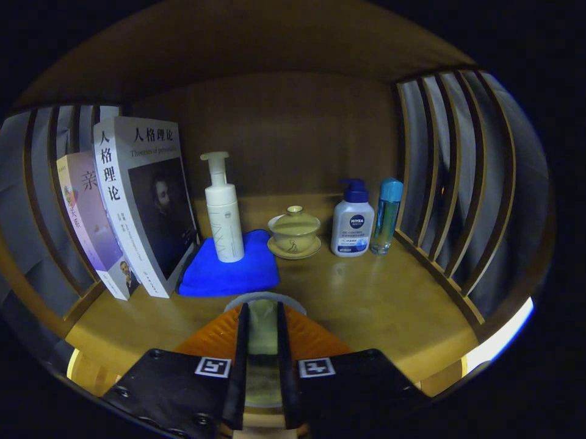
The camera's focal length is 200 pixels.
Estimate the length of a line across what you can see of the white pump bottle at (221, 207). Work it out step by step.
True size: about 4.1 cm
Edges: (208, 209), (237, 205)
Size in pixels = sqrt((237 - 208)^2 + (209 - 205)^2) = 29 px
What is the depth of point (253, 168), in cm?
33.0
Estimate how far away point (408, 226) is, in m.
0.314
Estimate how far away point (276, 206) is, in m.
0.362
